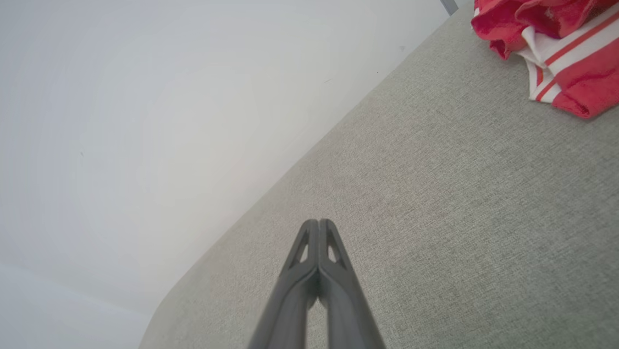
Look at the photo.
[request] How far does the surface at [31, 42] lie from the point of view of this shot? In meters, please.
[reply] Approx. 0.458 m.
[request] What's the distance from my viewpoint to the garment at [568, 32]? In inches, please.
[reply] Approx. 6.1 in.
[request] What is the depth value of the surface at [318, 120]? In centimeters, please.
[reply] Approx. 61.7 cm.
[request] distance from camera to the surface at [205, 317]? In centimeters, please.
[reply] Approx. 36.0 cm.
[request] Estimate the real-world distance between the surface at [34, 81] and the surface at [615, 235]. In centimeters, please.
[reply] Approx. 78.3 cm.
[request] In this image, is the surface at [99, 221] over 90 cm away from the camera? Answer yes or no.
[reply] No.
